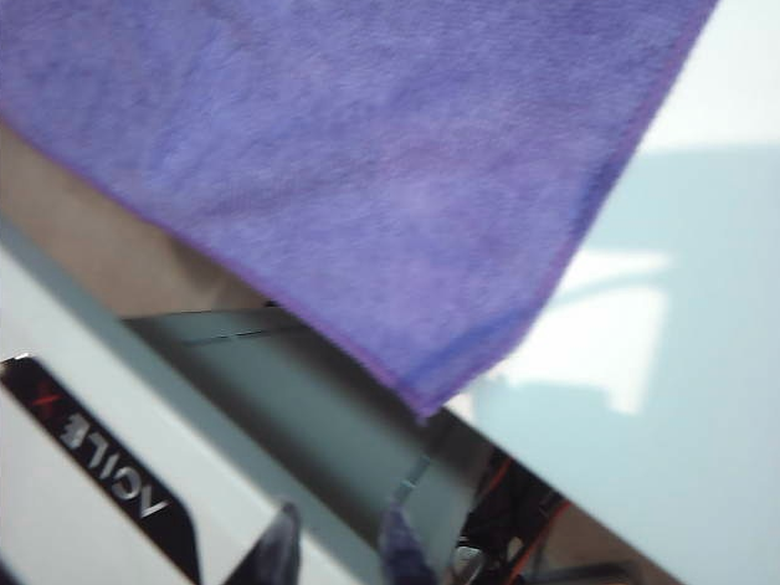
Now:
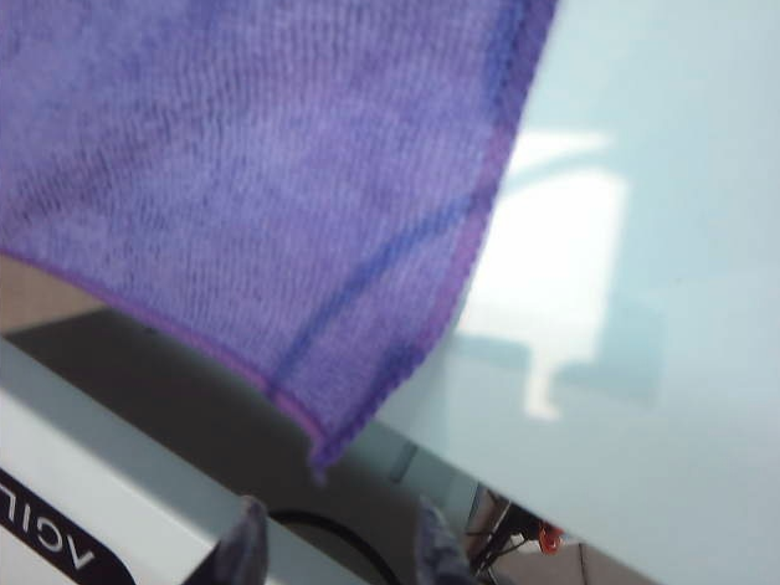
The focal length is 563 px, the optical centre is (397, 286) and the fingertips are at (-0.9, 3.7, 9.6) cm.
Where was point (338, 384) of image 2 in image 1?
[432, 368]
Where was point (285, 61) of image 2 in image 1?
[450, 147]
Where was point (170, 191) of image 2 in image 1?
[333, 215]
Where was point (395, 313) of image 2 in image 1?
[484, 325]
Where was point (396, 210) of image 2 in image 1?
[502, 254]
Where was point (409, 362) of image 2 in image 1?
[490, 360]
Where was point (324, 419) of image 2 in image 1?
[420, 389]
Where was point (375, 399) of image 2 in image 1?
[463, 379]
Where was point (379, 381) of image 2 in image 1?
[467, 369]
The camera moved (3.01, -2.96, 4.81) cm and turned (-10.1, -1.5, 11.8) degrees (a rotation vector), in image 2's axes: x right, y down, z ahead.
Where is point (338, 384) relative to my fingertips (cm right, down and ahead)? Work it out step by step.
Same point in image 1: (432, 368)
Lens distortion: small
Corrected for the turn = (432, 368) rotated by (10.1, 1.5, -11.8) degrees = (452, 259)
Disparity in y = 259 - 384 = -125 px
Pixels from centre = 259 - 286 = -27 px
Depth = (focal length * move down - pixels from centre * move ahead) / disparity = (563 * (-2.96) - (-27) * 4.81) / (-125) = (-1666.48 - (-129.87)) / (-125) = -1536.61 / (-125) = 12.3 cm
Right of the camera = (x - centre x) * depth / focal length = (338 - 397) * 12.3 / 563 = -1.3 cm
Down from the camera = (y - centre y) * depth / focal length = (384 - 286) * 12.3 / 563 = 2.1 cm
Offset = (right, down, depth) - fingertips = (-1.3, 2.1, 12.3) - (-0.9, 3.7, 9.6) = (-0.4, -1.6, 2.7) cm
Would the fingertips close on that exact spot? no
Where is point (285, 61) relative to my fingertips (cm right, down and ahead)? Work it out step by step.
Same point in image 1: (450, 147)
Lens distortion: small
Corrected for the turn = (450, 147) rotated by (10.1, 1.5, -11.8) degrees = (427, 26)
Disparity in x = 427 - 285 = 142 px
Pixels from centre = 427 - 397 = 30 px
Depth = (focal length * move right - pixels from centre * move ahead) / disparity = (563 * 3.01 - 30 * 4.81) / 142 = (1694.63 - 144.3) / 142 = 1550.33 / 142 = 10.9 cm
Right of the camera = (x - centre x) * depth / focal length = (285 - 397) * 10.9 / 563 = -2.2 cm
Down from the camera = (y - centre y) * depth / focal length = (61 - 286) * 10.9 / 563 = -4.4 cm
Offset = (right, down, depth) - fingertips = (-2.2, -4.4, 10.9) - (-0.9, 3.7, 9.6) = (-1.3, -8.1, 1.3) cm
Would the fingertips close on that exact spot? no
